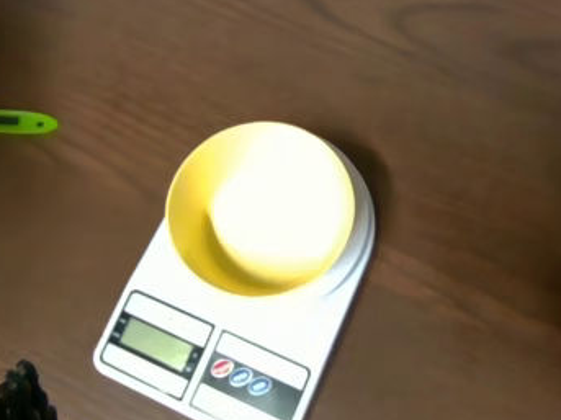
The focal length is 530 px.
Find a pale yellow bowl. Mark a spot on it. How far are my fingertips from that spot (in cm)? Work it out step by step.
Where the fingertips would meet: pixel (299, 415), depth ≈ 9.5 cm
Pale yellow bowl: pixel (260, 193), depth ≈ 37.6 cm
Forward = object depth − fingertip depth = 37.6 − 9.5 = 28.1 cm
Right of the fingertips ≈ -2.8 cm
Down from the fingertips ≈ -5.4 cm
Straight-line distance = √(forward² + right² + down²) = √(28.1² + (-2.8)² + (-5.4)²) = 28.8 cm
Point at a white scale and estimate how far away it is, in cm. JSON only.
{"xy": [219, 353], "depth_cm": 36.3}
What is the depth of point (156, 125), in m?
0.453
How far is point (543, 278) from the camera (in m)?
0.389
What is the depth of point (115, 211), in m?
0.426
